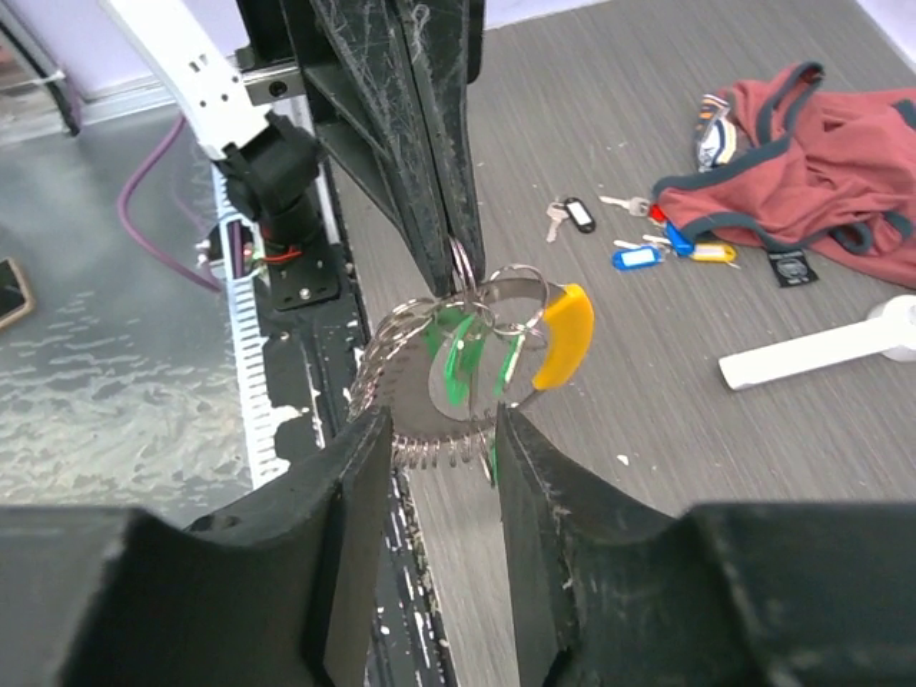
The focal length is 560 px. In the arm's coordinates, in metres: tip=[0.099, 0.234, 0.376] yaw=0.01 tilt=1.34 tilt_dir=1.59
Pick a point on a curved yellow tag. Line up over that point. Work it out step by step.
Curved yellow tag: pixel (570, 314)
Spot straight below the gripper: (465, 564)
Gap right in the image ≈ 0.041 m
Gap up in the image ≈ 0.044 m
Image right, in the arm's axes = (cos(yaw), sin(yaw)) = (cos(0.01), sin(0.01)) = (1.000, 0.010)
Image up, in the arm's axes = (-sin(yaw), cos(yaw)) = (-0.010, 1.000)
Move = gap right * image right + gap up * image up = 0.041 * (1.000, 0.010) + 0.044 * (-0.010, 1.000) = (0.041, 0.044) m
New position = tip + move = (0.099, 0.234) + (0.041, 0.044) = (0.140, 0.278) m
Length of the move = sqrt(0.041^2 + 0.044^2) = 0.060 m
Already lined up (within 0.02 m)? 0.060 >= 0.02, so no
